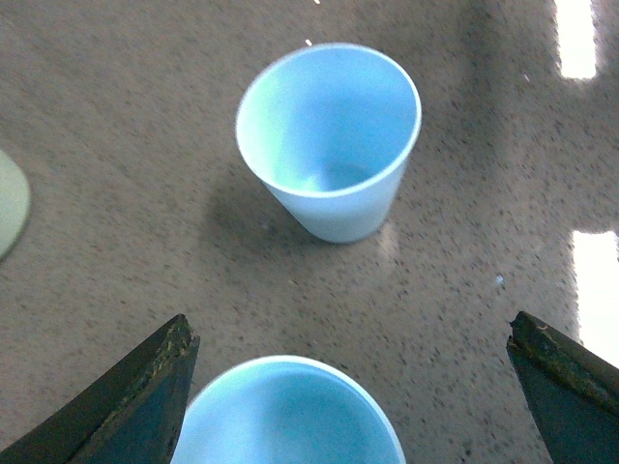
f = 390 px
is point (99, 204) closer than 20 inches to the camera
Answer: yes
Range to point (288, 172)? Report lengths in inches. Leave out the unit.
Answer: 8.7
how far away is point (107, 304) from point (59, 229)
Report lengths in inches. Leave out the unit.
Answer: 2.8
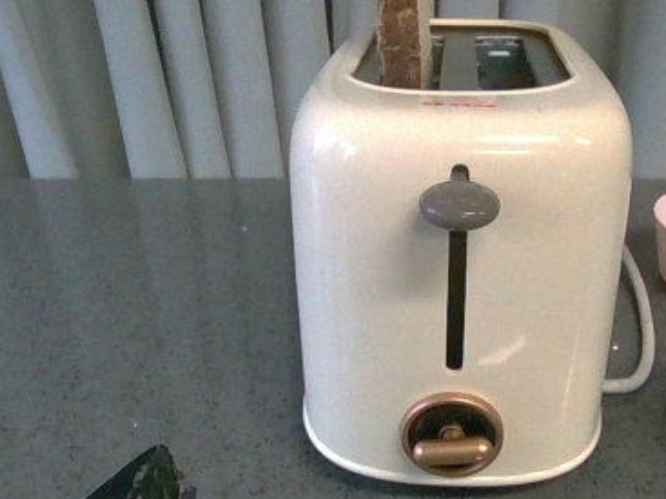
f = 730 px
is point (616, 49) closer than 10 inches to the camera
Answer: no
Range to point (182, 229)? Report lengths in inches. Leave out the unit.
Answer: 22.4
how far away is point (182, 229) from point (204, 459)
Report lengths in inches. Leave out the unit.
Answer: 10.7
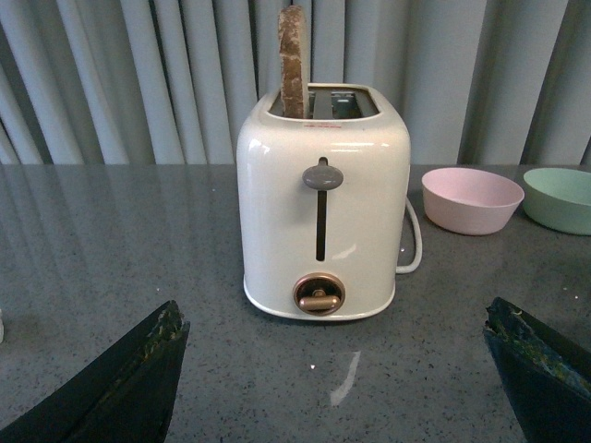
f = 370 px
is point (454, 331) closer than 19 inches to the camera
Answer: yes
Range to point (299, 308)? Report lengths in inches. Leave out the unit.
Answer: 10.9
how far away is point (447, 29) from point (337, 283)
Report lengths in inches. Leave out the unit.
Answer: 17.8
